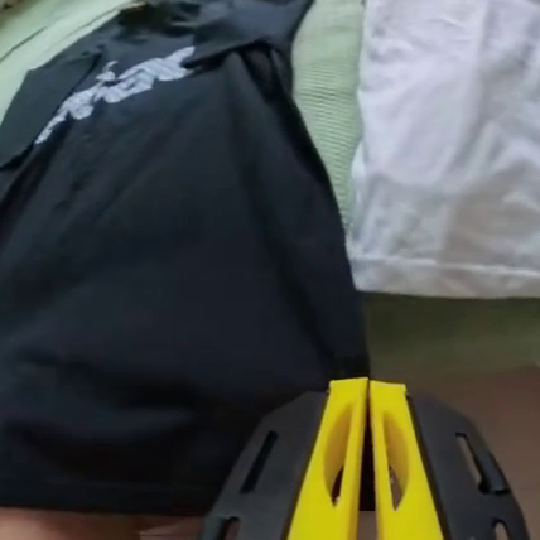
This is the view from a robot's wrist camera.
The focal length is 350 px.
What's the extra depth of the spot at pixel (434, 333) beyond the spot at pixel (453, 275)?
About 51 mm.
